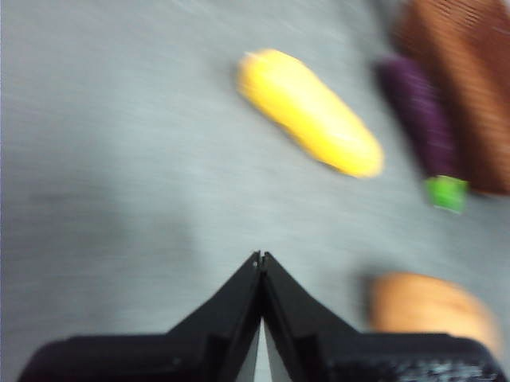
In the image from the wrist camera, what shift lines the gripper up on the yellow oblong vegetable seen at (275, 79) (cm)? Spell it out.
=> Right by one centimetre; up by five centimetres
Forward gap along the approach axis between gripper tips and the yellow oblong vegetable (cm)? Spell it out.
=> Eighteen centimetres
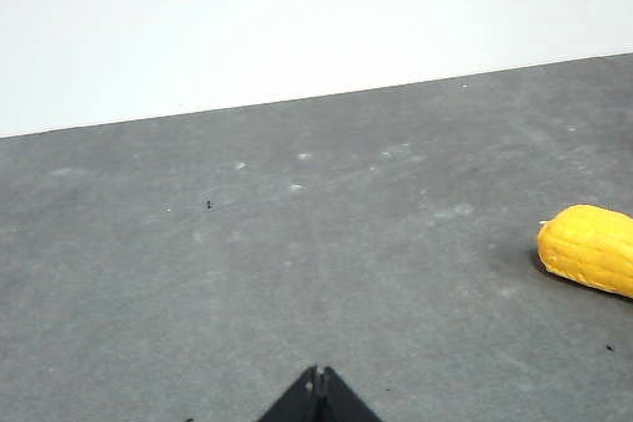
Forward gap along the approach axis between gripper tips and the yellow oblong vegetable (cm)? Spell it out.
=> Eighteen centimetres
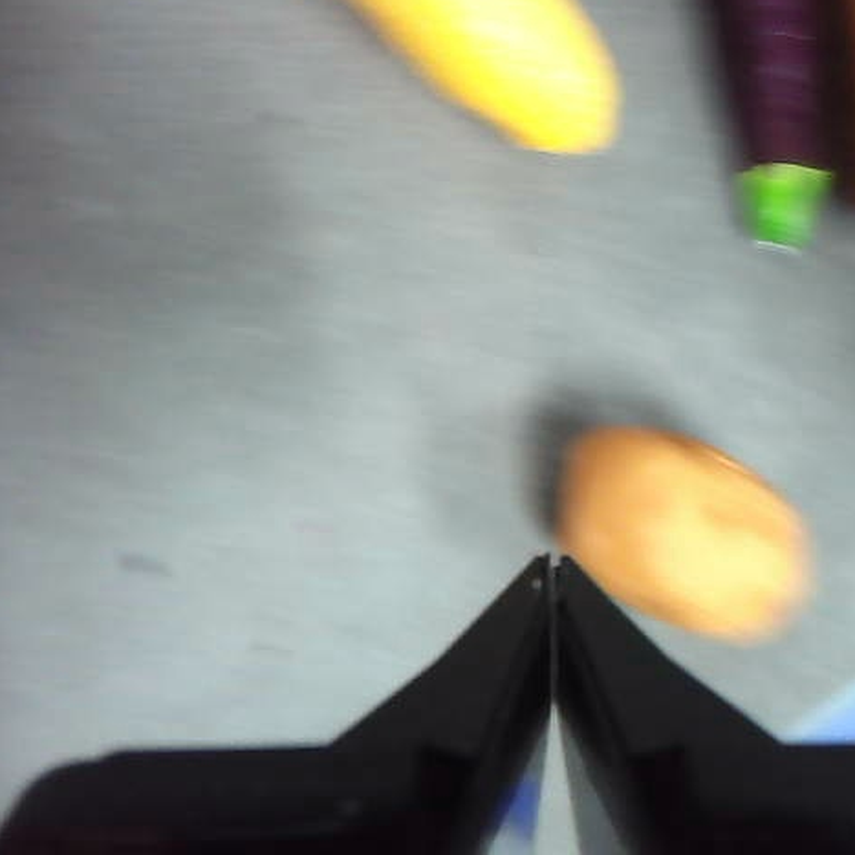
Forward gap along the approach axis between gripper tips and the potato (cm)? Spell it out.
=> Nine centimetres
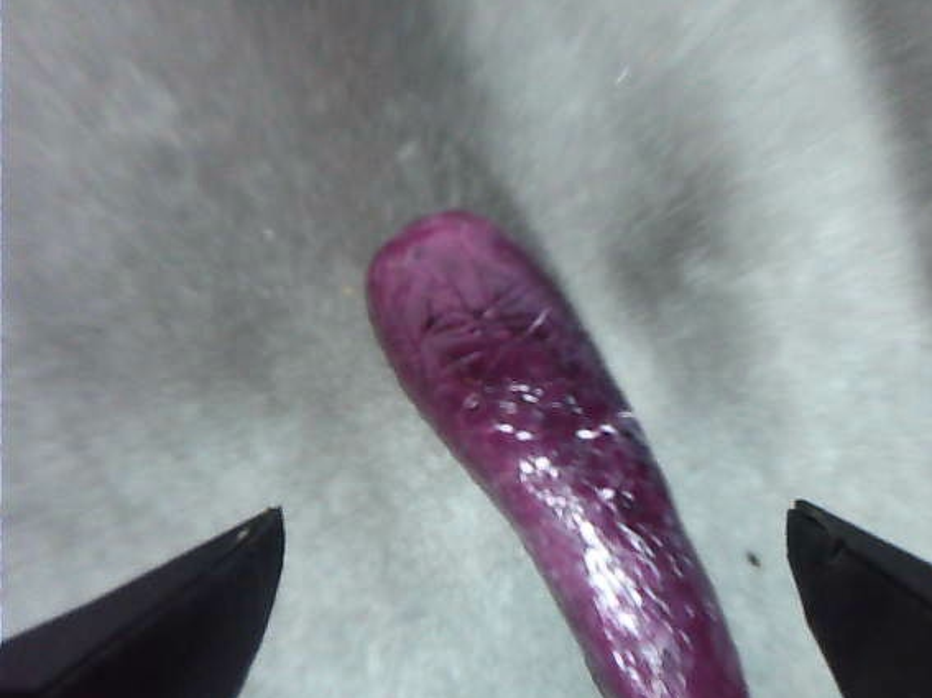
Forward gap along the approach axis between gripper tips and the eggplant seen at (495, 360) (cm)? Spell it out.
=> Three centimetres
